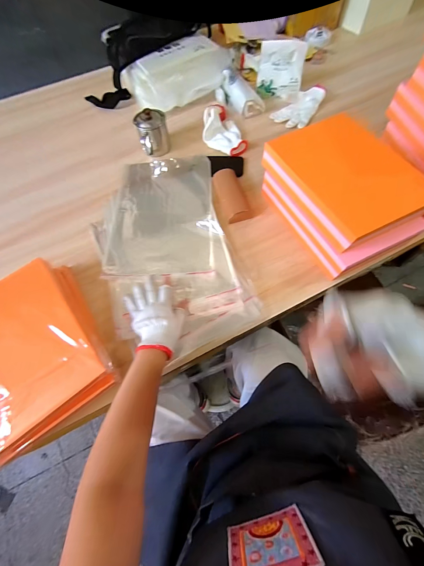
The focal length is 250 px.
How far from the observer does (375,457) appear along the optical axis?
3.453 ft

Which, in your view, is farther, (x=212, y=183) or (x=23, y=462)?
(x=23, y=462)

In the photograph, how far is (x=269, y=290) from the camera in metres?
0.545

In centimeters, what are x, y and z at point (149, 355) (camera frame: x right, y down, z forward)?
(-10.3, 11.9, 41.3)

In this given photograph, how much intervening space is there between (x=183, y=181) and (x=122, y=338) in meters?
0.448

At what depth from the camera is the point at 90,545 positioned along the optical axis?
0.846 feet

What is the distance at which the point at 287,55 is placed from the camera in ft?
2.496

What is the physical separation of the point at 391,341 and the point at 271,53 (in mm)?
940

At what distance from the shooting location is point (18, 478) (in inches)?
41.57

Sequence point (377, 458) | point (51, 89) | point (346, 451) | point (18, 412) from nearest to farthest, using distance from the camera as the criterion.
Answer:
point (18, 412) < point (346, 451) < point (51, 89) < point (377, 458)

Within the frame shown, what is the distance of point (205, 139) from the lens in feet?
2.483

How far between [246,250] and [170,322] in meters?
0.255

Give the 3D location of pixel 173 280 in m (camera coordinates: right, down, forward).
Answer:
(-0.083, -0.005, 0.545)

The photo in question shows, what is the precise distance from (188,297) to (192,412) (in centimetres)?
25.7

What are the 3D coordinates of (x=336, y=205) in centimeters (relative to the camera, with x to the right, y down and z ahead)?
(26.3, -16.5, 53.5)

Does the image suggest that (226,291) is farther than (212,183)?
No

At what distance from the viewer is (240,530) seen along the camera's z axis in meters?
0.268

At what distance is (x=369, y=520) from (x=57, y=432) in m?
0.474

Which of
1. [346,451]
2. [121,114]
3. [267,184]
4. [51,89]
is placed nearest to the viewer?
[346,451]

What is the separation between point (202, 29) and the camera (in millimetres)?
915

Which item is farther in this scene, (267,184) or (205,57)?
(205,57)

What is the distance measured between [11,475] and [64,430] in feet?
3.238

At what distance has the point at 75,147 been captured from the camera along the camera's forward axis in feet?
2.547
